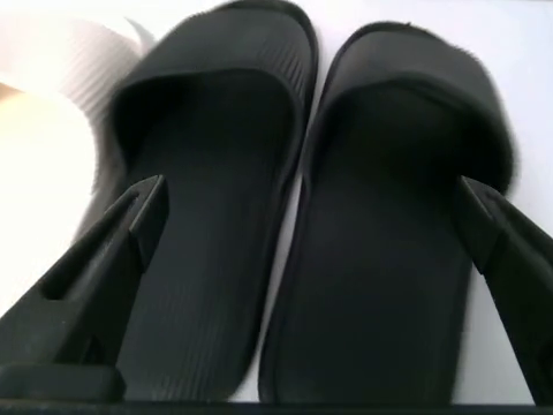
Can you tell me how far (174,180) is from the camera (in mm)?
206

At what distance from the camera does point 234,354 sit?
6.94 inches

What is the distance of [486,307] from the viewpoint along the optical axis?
190 millimetres

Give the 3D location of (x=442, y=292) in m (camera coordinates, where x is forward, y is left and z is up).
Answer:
(0.185, -0.084, -0.042)

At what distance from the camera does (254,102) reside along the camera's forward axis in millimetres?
209

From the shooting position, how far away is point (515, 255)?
0.090 metres

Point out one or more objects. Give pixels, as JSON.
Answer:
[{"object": "black slippers", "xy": [207, 231]}]

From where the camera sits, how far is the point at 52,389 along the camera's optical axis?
0.190ft

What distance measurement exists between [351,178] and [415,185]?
3.3 centimetres

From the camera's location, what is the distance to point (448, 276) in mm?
186

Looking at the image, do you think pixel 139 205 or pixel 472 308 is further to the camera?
pixel 472 308

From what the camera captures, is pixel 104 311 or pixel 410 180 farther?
pixel 410 180

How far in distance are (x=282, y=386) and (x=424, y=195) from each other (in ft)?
0.390

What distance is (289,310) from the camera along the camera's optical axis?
0.185 metres

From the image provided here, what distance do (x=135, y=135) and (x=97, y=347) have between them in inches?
6.03

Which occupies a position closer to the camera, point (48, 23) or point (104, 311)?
point (104, 311)

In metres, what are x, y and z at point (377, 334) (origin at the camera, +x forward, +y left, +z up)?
(0.180, -0.049, -0.061)

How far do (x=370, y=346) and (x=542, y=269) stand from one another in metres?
0.111
